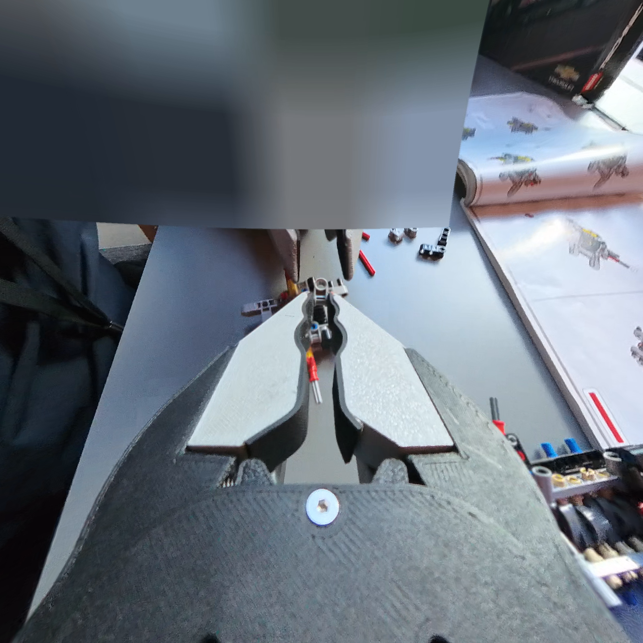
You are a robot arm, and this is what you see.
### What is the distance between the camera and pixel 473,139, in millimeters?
350 millimeters

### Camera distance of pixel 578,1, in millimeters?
370 millimeters

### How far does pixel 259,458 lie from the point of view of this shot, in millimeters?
65 millimeters

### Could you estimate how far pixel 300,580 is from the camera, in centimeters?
4.1 centimeters

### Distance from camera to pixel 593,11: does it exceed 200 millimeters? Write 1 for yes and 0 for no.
1

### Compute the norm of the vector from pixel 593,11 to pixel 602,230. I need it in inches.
13.8 inches

